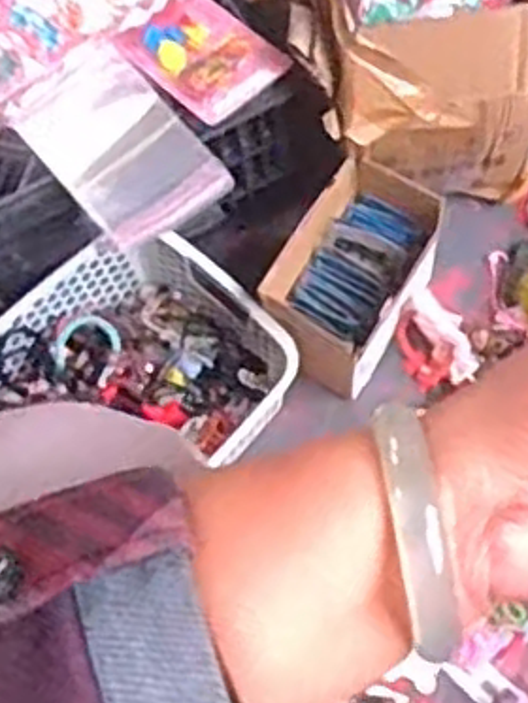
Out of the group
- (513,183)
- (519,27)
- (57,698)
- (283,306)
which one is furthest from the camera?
(513,183)

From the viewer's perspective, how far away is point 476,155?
82.4 centimetres

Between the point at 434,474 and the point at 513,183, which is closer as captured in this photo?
the point at 434,474

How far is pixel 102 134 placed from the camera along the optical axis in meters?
0.753

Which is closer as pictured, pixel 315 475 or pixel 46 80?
pixel 315 475

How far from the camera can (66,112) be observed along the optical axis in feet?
2.488

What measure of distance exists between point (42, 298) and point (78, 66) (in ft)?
0.614

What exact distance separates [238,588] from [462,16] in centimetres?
52.7

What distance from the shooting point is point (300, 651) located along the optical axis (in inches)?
11.76

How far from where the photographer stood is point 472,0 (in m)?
0.746

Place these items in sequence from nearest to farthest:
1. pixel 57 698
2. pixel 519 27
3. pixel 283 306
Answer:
pixel 57 698 → pixel 519 27 → pixel 283 306

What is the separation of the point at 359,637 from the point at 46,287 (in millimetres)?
585

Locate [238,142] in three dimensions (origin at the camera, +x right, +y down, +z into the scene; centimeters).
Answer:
(-2.0, -16.1, 81.1)

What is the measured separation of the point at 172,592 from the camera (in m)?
0.287

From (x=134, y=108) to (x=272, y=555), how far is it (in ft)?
1.725

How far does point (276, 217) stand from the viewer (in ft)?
3.113

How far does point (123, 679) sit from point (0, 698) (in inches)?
1.19

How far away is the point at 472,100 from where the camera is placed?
29.11 inches

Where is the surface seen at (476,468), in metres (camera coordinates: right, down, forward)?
(0.058, 0.032, 0.293)

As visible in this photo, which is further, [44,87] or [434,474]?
[44,87]

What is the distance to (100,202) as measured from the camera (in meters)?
0.743

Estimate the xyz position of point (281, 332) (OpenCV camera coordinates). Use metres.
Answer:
(0.014, -0.015, 0.801)

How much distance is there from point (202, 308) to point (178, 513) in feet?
1.921
